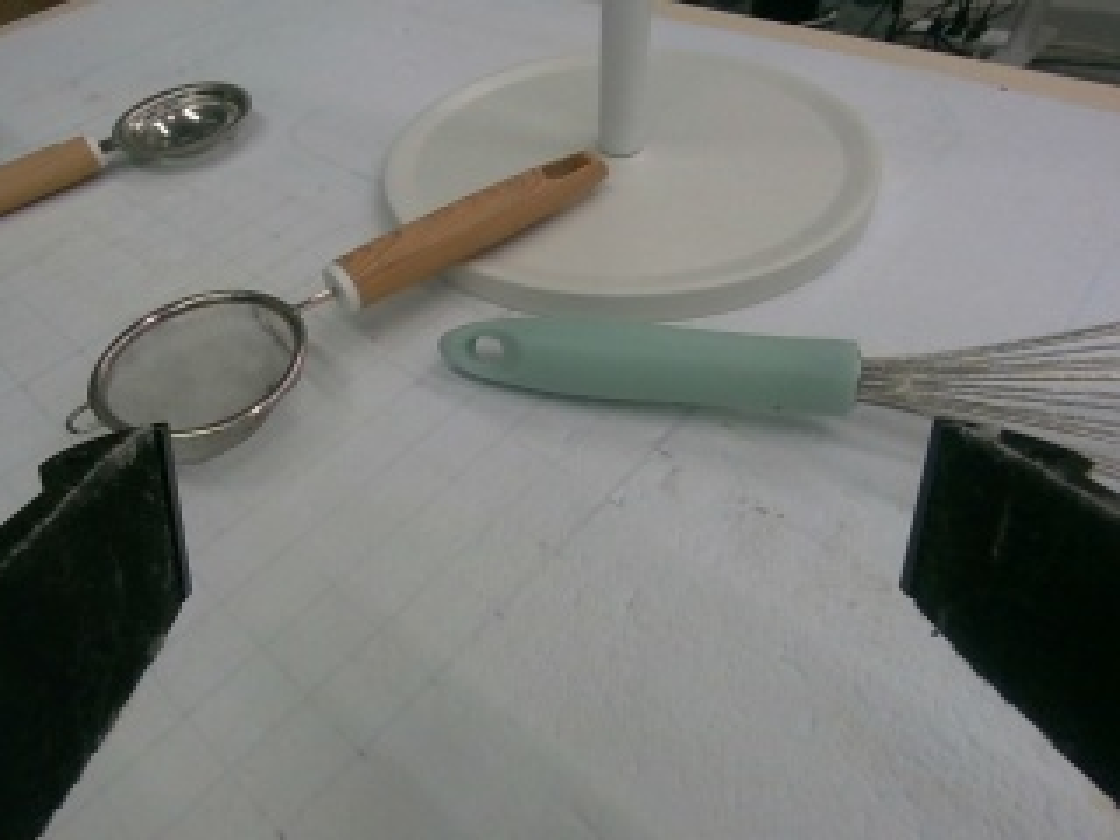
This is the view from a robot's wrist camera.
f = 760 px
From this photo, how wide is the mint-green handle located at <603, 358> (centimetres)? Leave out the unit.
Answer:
2.4
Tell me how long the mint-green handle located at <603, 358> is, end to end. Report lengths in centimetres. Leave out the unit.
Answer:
12.4
